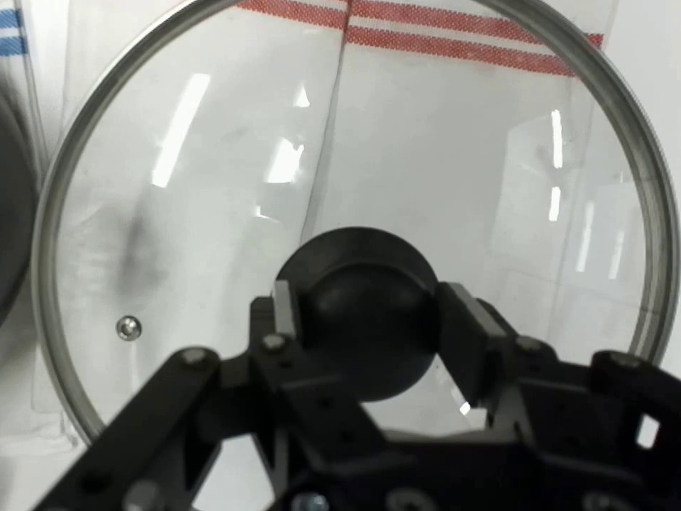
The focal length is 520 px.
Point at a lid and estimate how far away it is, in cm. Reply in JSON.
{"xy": [433, 121], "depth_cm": 29.5}
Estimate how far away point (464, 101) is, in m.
0.294
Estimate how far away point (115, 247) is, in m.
0.302
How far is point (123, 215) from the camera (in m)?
0.300
